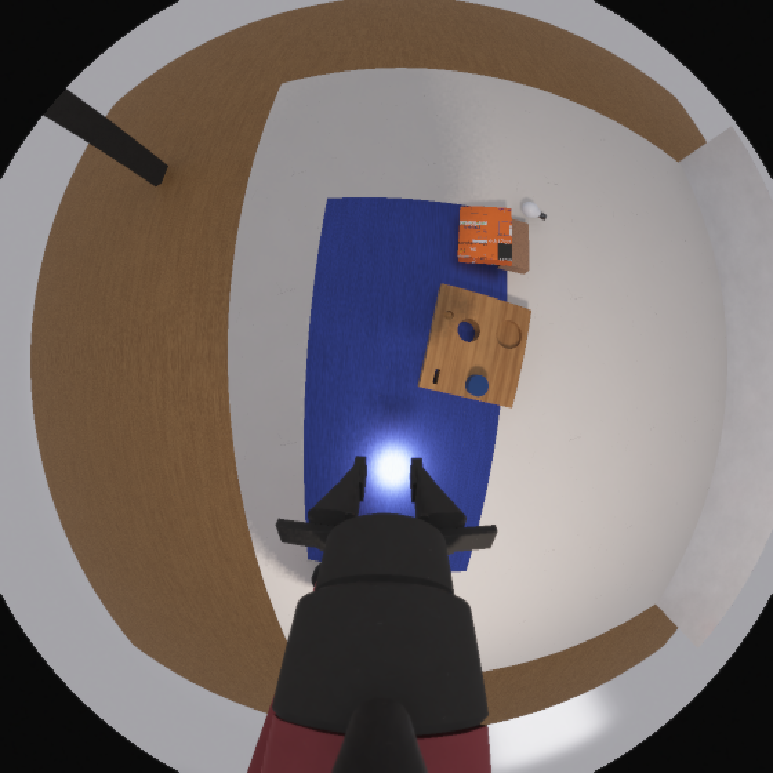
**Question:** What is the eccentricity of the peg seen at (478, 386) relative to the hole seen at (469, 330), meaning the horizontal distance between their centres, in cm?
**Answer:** 6.8

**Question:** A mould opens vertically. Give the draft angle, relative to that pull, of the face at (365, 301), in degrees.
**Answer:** 90

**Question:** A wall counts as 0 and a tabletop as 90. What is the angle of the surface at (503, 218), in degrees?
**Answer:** 71

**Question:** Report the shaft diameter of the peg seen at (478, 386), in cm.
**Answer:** 2.5

